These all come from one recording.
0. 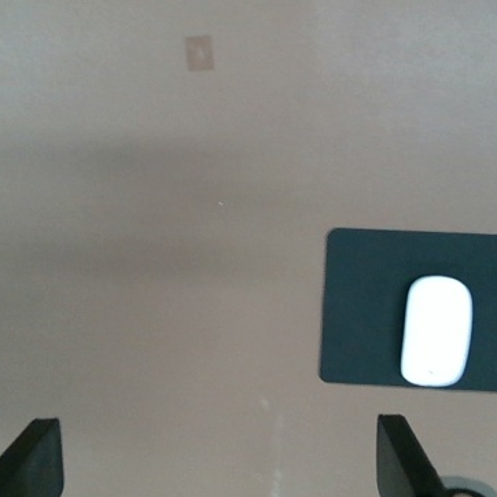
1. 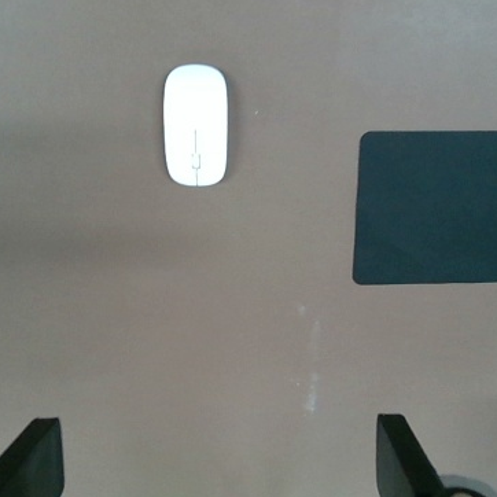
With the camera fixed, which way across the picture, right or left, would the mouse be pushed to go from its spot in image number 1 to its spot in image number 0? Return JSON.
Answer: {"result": "right"}
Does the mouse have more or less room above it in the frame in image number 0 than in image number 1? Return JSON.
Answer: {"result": "more"}
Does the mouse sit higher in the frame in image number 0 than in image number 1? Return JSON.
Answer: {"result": "no"}
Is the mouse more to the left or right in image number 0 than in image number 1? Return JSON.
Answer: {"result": "right"}
